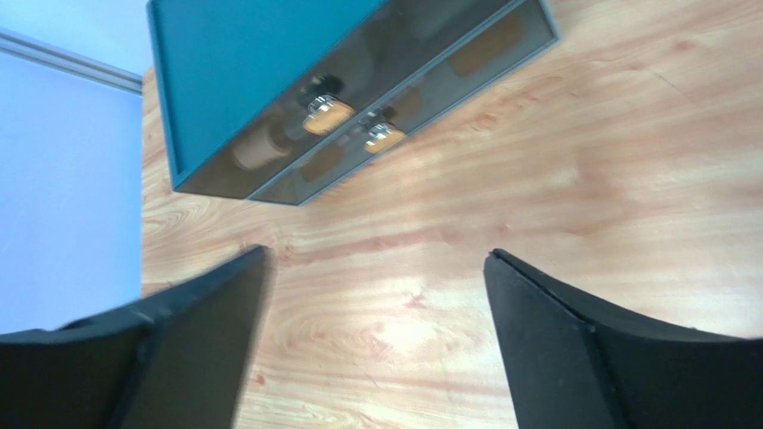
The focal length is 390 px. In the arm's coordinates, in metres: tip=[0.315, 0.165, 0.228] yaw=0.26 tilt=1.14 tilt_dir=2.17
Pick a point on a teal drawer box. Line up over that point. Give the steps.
Teal drawer box: at (303, 82)
Spot straight below the gripper: (529, 263)
Error right in the image ~ -0.102 m
Error up in the image ~ 0.126 m
Image right, in the arm's axes = (cos(yaw), sin(yaw)) = (cos(0.26), sin(0.26)) = (0.966, 0.257)
Image up, in the arm's axes = (-sin(yaw), cos(yaw)) = (-0.257, 0.966)
Move = error right * image right + error up * image up = -0.102 * (0.966, 0.257) + 0.126 * (-0.257, 0.966) = (-0.131, 0.096) m
Target = tip + move = (0.315, 0.165) + (-0.131, 0.096) = (0.184, 0.261) m
Length of the move = sqrt((-0.131)**2 + 0.096**2) = 0.162 m
Lined up before moving (within 0.02 m)? 0.162 >= 0.02, so no
